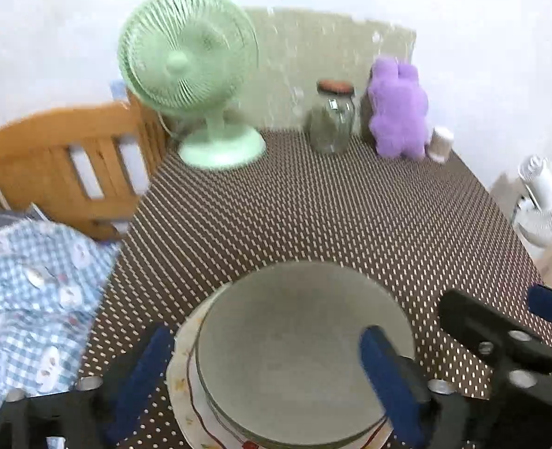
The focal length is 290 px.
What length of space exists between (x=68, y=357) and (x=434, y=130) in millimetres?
868

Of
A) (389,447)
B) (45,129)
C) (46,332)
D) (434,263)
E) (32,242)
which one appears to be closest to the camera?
(389,447)

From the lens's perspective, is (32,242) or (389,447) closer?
(389,447)

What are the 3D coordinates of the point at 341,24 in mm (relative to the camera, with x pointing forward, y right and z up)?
(475, 139, 412)

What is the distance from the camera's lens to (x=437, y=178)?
52.3cm

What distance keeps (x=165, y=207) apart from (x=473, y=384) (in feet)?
1.61

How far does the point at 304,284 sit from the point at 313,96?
0.52 m

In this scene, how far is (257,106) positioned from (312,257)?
398mm

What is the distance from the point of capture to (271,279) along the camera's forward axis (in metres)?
0.18

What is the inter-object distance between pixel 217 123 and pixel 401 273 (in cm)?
41.0

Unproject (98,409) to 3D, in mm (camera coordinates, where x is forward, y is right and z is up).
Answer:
(56, -49, -51)

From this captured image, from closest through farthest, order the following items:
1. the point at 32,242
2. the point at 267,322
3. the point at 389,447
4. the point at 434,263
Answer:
the point at 267,322
the point at 389,447
the point at 434,263
the point at 32,242

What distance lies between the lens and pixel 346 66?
21.28 inches

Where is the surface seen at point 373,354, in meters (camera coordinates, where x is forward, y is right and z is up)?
(0.096, 0.038, -0.048)

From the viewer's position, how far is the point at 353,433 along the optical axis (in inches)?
4.29

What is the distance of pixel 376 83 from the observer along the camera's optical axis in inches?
20.29

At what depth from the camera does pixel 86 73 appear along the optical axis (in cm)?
48.5

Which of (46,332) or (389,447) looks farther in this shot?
(46,332)

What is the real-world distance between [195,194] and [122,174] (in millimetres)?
348

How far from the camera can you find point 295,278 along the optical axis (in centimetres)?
18.2

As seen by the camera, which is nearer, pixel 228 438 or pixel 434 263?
pixel 228 438

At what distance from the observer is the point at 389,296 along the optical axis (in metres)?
0.17

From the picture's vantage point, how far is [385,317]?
158 mm
